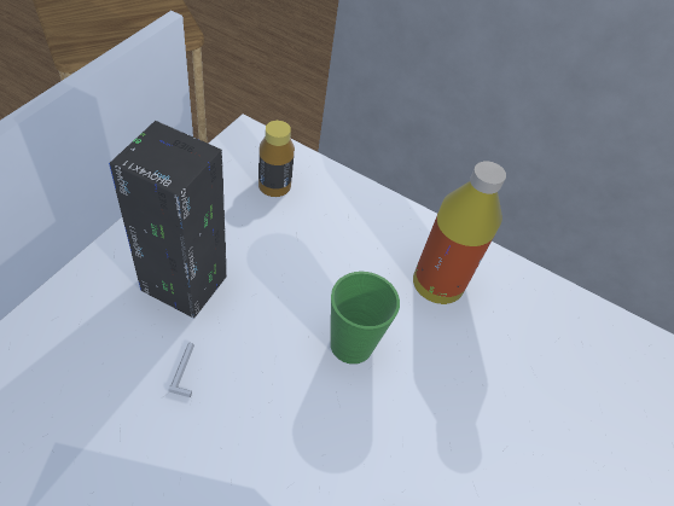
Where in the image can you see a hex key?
(180,373)

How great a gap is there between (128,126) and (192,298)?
33.8 cm

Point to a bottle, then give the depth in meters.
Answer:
[276, 160], 0.719 meters

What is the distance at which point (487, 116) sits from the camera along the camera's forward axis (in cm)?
98.1

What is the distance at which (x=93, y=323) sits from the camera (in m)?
0.621

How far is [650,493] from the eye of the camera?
1.935ft

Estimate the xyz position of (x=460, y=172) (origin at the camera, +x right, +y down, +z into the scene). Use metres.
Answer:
(0.216, -0.141, 1.079)

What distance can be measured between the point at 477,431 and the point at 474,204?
0.228 m

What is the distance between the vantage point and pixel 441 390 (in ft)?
2.060

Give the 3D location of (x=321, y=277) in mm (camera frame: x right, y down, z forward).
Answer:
(-18, 28, 699)

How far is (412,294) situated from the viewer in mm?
701

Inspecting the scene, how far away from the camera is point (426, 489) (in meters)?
0.561

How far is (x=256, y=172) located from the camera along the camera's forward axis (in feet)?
2.600

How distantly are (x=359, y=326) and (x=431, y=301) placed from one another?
16.6 centimetres

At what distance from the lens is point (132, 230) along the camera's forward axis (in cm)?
56.6
